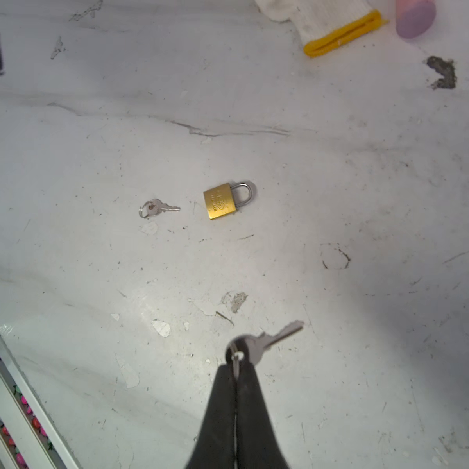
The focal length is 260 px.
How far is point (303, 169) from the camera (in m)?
0.227
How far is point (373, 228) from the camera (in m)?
0.208
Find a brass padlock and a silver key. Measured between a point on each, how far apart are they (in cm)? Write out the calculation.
Brass padlock: pixel (218, 197), depth: about 22.7 cm
Silver key: pixel (155, 206), depth: about 24.9 cm
Offset in the image plane: about 6.1 cm
Depth offset = 24.9 - 22.7 = 2.2 cm
Straight-line distance = sqrt(offset in the image plane^2 + depth offset^2) = sqrt(6.1^2 + 2.2^2) = 6.5 cm
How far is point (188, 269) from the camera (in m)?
0.232
